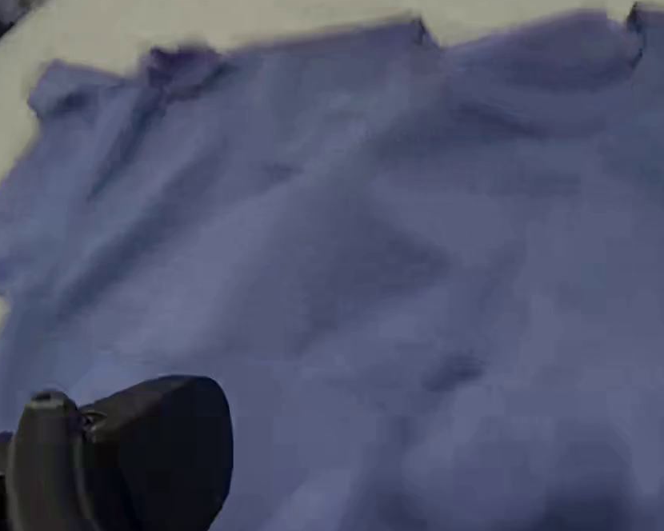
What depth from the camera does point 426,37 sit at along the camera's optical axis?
268 millimetres

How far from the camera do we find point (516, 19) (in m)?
0.260

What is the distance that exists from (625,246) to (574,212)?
1.15 inches

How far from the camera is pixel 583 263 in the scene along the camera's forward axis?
17.3cm

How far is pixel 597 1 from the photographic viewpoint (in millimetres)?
250

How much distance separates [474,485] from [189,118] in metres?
0.271

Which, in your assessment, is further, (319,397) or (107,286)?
(107,286)

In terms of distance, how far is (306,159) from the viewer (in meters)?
0.244

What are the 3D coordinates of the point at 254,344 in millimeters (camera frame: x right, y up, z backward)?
(-36, -36, -209)

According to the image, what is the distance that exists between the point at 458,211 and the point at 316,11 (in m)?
0.221

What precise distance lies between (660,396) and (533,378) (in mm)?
51

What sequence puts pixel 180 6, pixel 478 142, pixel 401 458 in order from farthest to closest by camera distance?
pixel 180 6 → pixel 478 142 → pixel 401 458

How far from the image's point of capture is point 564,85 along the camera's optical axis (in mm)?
212

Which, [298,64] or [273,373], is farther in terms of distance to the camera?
[298,64]

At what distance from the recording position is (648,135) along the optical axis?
0.183 metres

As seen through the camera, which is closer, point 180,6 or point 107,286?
point 107,286

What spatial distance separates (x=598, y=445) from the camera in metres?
0.142

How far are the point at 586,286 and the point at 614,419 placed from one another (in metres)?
0.057

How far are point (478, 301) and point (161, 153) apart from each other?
0.726 ft

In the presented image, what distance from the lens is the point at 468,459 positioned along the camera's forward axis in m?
0.158

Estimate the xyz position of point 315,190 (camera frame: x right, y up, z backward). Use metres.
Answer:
(-0.009, 0.037, -0.230)

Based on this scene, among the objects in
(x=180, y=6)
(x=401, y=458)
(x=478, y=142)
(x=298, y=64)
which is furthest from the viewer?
(x=180, y=6)

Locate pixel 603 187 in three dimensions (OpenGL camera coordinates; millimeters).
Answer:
(127, 34, -185)
